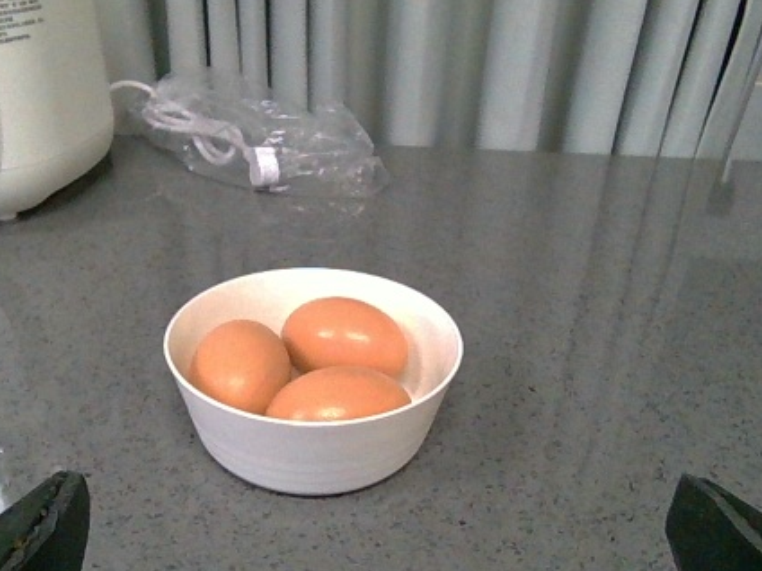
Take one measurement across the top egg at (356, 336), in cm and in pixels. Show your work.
Actual size ≈ 5.4 cm
Edges: (282, 333), (404, 338)
Size in the image = √((404 − 282)² + (338 − 333)²) = 122 px
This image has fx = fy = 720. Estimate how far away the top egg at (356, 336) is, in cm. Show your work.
Distance = focal length × actual size / size in the image = 720 × 5.4 / 122 = 31.9 cm
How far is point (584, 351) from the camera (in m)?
0.369
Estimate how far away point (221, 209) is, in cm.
53.8
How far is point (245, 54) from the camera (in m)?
0.657
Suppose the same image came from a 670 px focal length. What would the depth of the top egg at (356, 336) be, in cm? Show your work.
Distance = focal length × actual size / size in the image = 670 × 5.4 / 122 = 29.7 cm
